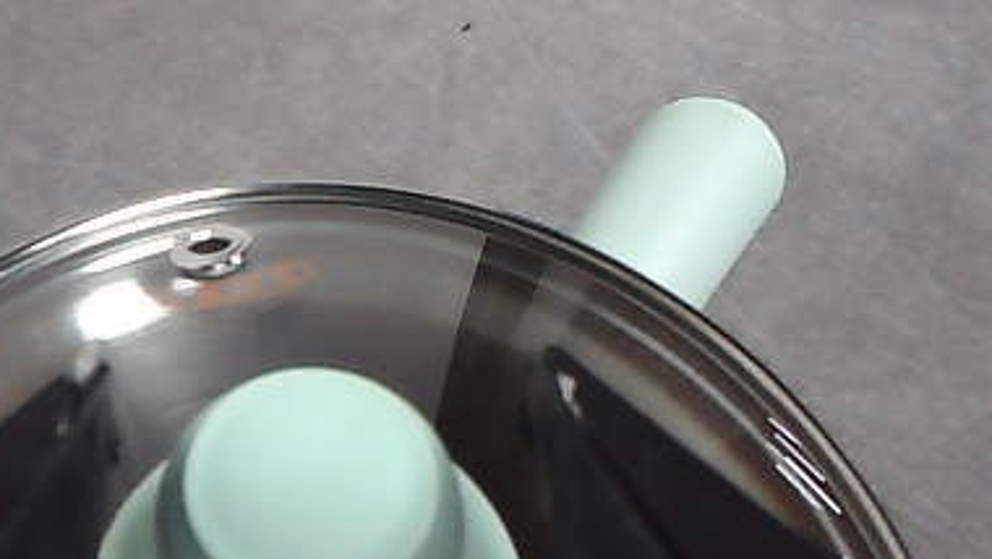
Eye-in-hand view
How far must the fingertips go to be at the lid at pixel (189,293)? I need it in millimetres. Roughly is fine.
73 mm
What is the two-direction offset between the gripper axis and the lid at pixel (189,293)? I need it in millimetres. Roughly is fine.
left by 23 mm; down by 25 mm
